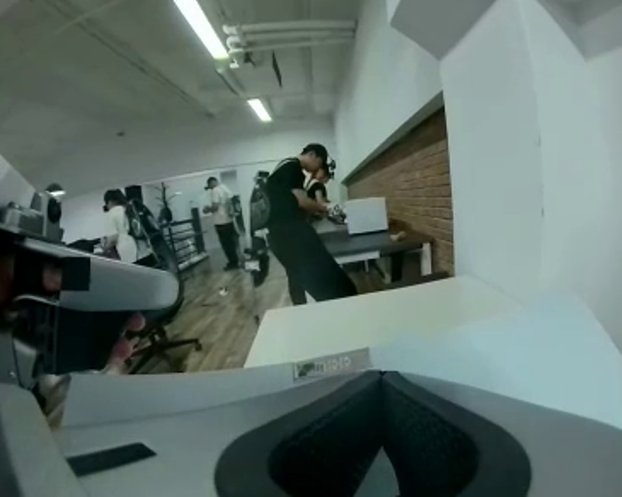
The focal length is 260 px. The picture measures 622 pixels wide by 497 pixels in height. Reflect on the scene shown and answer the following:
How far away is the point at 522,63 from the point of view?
32.5 centimetres

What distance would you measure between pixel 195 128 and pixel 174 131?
0.444 m

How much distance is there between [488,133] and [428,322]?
0.483 meters

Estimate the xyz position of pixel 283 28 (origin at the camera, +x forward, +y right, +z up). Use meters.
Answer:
(2.109, -0.400, 2.100)

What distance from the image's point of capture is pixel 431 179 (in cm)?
127.8

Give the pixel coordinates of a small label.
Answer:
(331,363)

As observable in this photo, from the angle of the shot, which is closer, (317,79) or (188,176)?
(317,79)

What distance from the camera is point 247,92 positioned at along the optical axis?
3787 mm

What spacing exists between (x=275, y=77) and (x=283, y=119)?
1.368 metres

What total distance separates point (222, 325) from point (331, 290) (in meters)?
1.759

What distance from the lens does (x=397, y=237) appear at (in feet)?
4.704

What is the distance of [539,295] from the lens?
38.3 cm

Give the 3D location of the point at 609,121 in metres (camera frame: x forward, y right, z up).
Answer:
(0.262, 0.588, 0.278)

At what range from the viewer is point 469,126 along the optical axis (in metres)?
0.569

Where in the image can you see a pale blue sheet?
[546, 353]

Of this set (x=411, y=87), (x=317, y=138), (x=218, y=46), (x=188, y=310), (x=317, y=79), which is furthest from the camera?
(x=317, y=138)

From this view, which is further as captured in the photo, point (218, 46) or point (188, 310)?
point (188, 310)

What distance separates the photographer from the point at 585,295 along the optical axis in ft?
1.173

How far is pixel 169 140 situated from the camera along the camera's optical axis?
16.478ft
